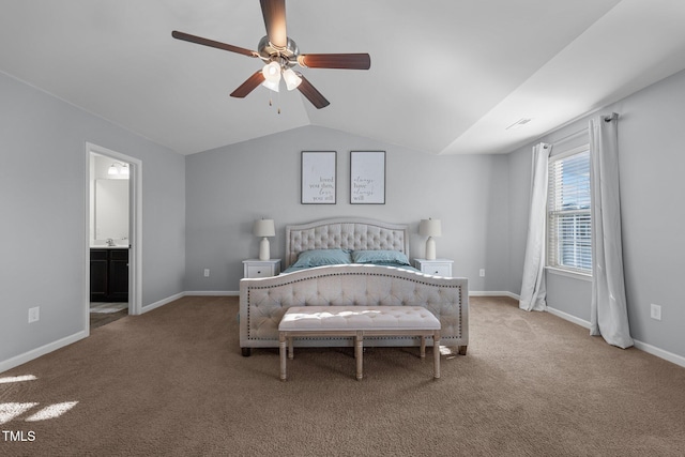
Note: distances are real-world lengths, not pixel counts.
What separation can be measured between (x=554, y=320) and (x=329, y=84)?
3.83 meters

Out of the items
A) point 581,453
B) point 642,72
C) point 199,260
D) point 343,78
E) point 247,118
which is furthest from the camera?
point 199,260

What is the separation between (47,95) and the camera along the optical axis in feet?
9.24

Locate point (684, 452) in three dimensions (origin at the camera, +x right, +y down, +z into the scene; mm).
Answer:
(1664, 1089, 1532)

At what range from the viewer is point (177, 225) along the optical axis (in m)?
4.94

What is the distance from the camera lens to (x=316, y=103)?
2.57 meters

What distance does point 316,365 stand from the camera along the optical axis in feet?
8.21

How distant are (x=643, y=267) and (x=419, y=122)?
107 inches

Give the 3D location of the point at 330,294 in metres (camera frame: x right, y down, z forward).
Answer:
(-0.11, 0.57, 2.71)

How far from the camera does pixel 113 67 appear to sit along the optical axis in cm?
269

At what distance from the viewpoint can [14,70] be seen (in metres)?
2.46

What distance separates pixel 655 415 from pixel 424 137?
365cm

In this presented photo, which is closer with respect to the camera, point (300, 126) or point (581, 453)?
point (581, 453)

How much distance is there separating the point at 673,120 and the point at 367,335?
304 centimetres

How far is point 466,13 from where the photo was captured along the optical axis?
2.06 metres

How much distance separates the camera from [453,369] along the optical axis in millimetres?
2422

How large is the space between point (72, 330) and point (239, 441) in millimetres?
2573

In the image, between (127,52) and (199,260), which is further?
(199,260)

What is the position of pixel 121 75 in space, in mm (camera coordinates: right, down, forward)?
(-1972, -1365, 2809)

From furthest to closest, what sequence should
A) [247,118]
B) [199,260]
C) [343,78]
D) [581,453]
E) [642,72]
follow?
[199,260] > [247,118] > [343,78] > [642,72] > [581,453]

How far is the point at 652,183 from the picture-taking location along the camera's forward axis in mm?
2744

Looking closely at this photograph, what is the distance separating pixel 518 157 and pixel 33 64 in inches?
222

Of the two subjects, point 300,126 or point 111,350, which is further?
point 300,126
